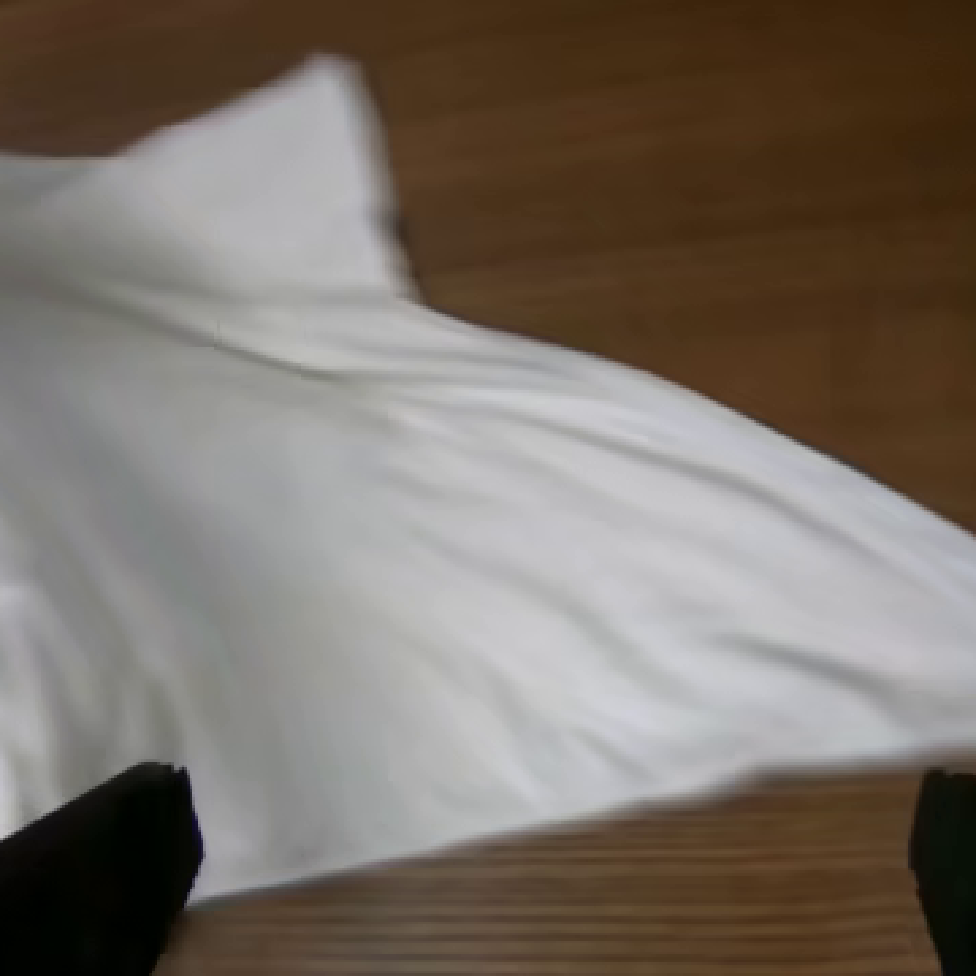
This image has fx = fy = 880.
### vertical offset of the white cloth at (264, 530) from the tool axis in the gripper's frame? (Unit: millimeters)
145 down

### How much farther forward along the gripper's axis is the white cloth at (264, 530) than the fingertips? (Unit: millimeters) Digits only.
342

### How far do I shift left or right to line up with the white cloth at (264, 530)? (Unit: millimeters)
156 to the left

